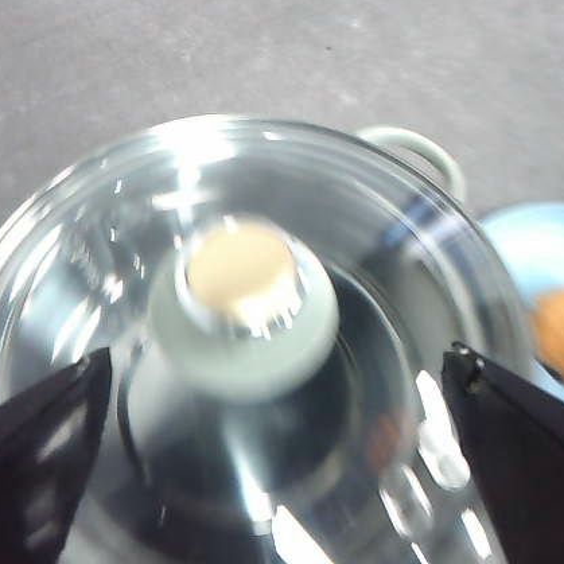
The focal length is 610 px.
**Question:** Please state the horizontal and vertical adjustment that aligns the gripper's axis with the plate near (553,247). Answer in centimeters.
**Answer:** right by 19.8 and down by 8.8

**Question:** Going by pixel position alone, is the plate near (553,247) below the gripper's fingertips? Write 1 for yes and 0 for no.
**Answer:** 0

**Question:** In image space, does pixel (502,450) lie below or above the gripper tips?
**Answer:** below

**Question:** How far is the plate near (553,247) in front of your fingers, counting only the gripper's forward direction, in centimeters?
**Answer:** 30.1

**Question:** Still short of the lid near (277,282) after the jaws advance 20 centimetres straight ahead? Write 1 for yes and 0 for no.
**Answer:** 0

